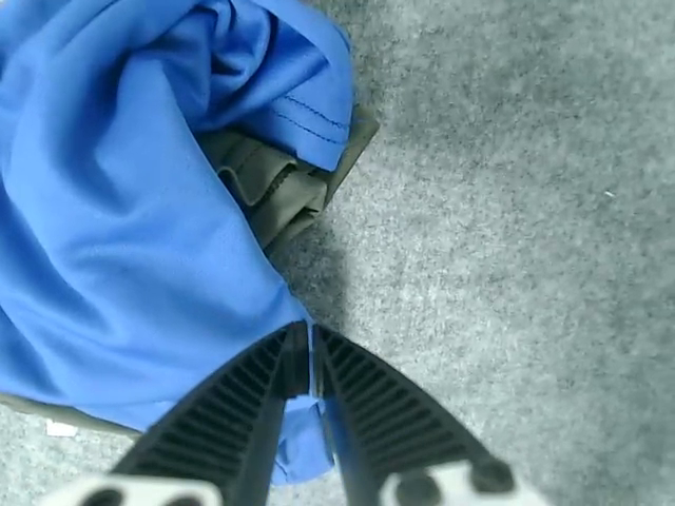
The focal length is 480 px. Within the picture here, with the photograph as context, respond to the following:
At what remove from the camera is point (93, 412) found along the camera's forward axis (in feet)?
0.579

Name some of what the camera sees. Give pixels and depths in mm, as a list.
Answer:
- olive shirt [269,185]: 171 mm

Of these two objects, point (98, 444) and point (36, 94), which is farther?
point (98, 444)

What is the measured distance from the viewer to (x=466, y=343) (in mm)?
226

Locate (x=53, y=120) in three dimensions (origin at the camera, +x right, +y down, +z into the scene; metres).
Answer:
(-0.073, -0.034, 0.123)

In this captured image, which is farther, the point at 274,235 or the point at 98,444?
the point at 98,444

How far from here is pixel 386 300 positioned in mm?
222

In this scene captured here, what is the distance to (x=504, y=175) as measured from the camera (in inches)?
8.02

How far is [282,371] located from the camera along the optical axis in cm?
11.4

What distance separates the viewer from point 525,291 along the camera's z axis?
218 mm

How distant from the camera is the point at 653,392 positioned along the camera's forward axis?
0.751 ft

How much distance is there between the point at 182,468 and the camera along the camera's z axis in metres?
0.080

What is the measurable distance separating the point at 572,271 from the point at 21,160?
0.697 feet

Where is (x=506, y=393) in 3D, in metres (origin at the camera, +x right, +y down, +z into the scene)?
(0.083, 0.068, 0.232)

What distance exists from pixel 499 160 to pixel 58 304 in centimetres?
17.3

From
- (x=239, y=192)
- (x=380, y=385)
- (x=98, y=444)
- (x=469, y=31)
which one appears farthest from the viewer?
(x=98, y=444)

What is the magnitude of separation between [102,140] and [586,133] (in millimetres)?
182
